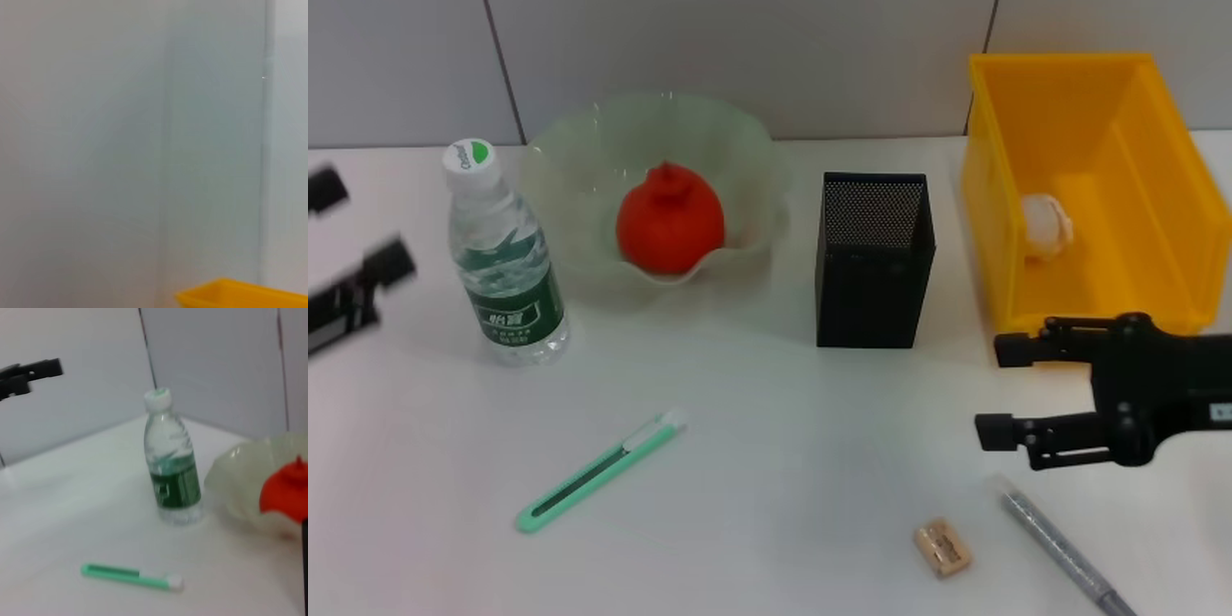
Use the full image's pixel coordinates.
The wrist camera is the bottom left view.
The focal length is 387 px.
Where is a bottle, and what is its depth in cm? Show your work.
Location: (172, 469)
Edges: (156, 389), (184, 524)
Span in pixels = sqrt((184 - 156)^2 + (524 - 389)^2) = 138 px
Physical span ≈ 17.6 cm
Distance = focal length * physical span / span in pixels = 387 * 17.6 / 138 = 49.4 cm
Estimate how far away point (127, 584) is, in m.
0.435
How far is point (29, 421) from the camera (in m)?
0.870
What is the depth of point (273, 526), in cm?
41.8
